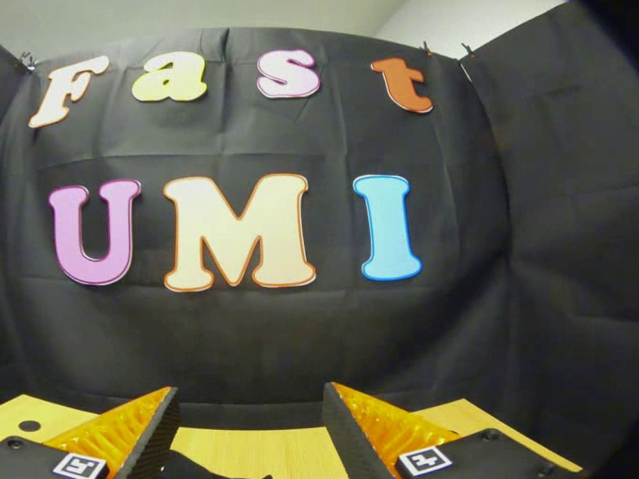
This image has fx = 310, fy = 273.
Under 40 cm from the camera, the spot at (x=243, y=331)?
no
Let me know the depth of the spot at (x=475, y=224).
Close to 83.5 cm.
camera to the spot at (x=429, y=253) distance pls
I'd say 79.1 cm.
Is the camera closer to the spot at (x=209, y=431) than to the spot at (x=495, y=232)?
yes
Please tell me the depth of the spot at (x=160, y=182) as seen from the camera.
Approximately 69.3 cm.
